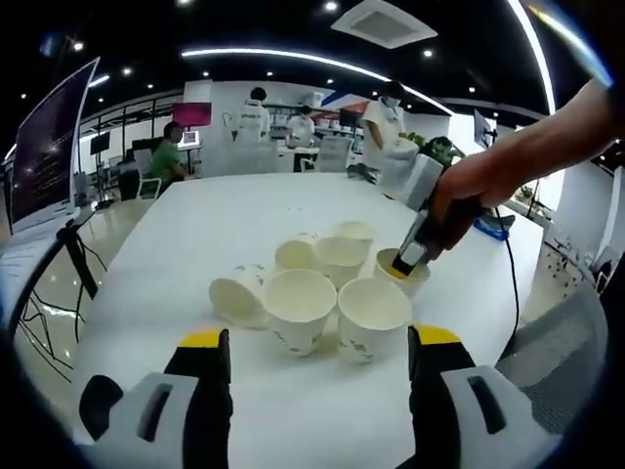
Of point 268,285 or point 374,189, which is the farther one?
point 374,189

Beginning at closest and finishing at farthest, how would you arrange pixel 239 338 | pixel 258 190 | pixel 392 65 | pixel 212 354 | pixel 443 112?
1. pixel 212 354
2. pixel 239 338
3. pixel 258 190
4. pixel 392 65
5. pixel 443 112

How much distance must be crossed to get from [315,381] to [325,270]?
132 mm

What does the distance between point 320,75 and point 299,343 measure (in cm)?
528.9

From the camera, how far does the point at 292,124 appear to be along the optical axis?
11.245 ft

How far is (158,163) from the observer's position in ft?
4.822

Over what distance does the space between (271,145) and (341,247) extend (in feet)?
3.246

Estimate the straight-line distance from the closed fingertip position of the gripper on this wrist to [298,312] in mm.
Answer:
58

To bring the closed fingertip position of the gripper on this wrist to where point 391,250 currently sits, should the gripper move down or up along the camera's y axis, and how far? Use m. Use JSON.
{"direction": "up", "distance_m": 0.028}

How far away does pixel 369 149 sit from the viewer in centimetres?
162.7

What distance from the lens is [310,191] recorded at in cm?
80.7

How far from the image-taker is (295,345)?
0.621 ft

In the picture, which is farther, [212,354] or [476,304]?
[476,304]

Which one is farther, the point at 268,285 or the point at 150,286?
the point at 150,286

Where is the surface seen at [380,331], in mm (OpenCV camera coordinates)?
(54, 84, 160)

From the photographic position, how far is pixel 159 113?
9.406 ft

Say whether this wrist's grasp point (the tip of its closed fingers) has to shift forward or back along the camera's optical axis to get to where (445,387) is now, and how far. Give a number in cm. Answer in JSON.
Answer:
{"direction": "back", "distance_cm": 7.7}

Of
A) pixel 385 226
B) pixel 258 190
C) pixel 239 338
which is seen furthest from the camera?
pixel 258 190

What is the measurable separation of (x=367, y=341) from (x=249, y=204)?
1.861 ft

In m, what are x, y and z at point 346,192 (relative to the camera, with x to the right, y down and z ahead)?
(0.118, -0.174, 0.852)

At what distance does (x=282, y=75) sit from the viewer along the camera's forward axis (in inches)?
144.70

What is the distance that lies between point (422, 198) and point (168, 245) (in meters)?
0.490

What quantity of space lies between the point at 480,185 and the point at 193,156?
9.840 feet

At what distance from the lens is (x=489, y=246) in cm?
51.0

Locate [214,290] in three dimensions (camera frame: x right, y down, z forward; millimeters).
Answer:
(-125, 68, 222)

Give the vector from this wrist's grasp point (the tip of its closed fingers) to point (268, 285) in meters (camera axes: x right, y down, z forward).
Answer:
(-0.046, -0.001, 0.069)

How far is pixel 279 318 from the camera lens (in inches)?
6.54
